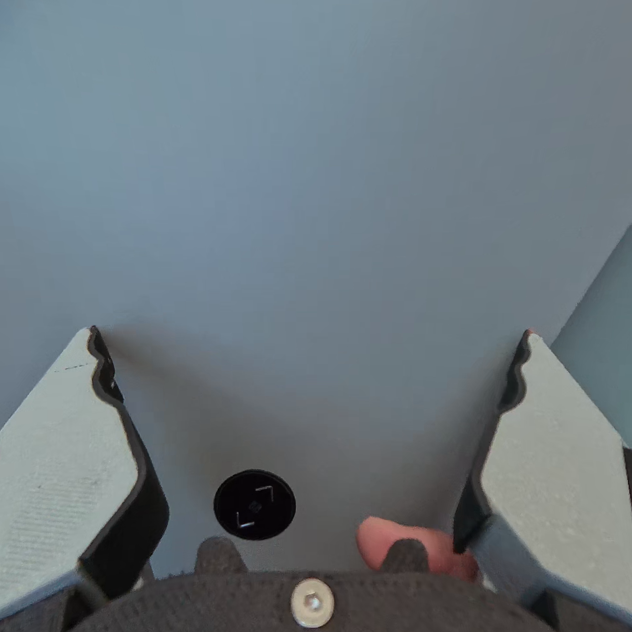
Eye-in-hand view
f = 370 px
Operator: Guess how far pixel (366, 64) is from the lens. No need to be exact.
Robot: 0.13 metres
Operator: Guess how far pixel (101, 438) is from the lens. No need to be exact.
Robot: 0.08 metres
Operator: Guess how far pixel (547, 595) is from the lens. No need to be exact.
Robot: 0.05 metres
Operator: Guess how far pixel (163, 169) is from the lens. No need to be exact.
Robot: 0.13 metres
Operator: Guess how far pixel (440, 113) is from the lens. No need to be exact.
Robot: 0.13 metres
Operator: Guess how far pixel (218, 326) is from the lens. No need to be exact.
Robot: 0.14 metres
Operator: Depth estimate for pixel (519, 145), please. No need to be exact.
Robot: 0.13 metres
